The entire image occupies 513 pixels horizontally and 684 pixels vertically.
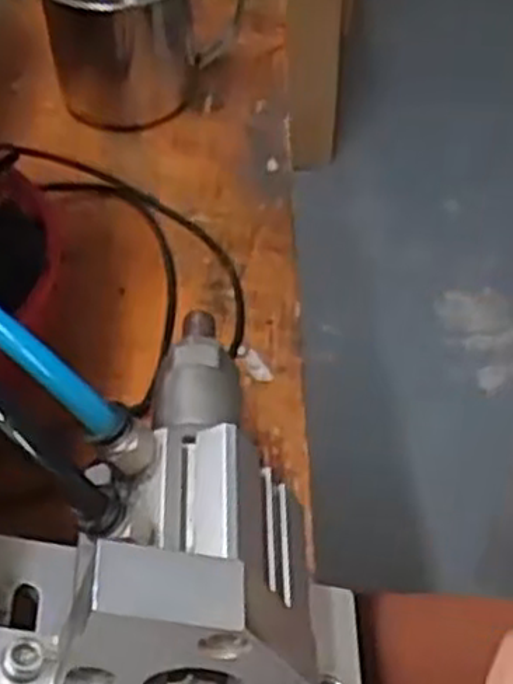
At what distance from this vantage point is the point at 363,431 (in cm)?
150.7

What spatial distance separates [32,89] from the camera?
530mm

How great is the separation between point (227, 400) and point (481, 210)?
1.636 meters

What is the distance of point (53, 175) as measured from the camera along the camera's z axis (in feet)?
1.561

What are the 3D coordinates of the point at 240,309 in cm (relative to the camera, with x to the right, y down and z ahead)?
(-0.7, -1.3, 43.6)

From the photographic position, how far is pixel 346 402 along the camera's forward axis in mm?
1494

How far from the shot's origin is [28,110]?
1.712ft

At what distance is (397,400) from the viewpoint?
1493 mm

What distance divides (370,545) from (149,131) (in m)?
1.158

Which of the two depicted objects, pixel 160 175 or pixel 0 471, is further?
pixel 160 175

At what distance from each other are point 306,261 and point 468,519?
48.4cm

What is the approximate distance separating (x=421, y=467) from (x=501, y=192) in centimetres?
59.3

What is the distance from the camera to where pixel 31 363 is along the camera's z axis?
0.832 feet

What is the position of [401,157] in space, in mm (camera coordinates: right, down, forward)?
(248, -307, 1757)

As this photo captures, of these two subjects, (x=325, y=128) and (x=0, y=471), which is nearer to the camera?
(x=0, y=471)

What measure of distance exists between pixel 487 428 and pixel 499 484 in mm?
101

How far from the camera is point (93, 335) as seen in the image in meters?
0.419

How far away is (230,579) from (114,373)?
7.43 inches

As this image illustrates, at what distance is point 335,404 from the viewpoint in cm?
149.8

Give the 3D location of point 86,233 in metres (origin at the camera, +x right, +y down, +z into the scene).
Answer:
(-0.077, -0.048, 0.461)

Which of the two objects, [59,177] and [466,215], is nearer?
[59,177]

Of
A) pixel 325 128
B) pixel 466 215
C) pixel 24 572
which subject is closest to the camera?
pixel 24 572

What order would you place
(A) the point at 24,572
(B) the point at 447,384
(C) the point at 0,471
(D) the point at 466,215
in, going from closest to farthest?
(A) the point at 24,572, (C) the point at 0,471, (B) the point at 447,384, (D) the point at 466,215
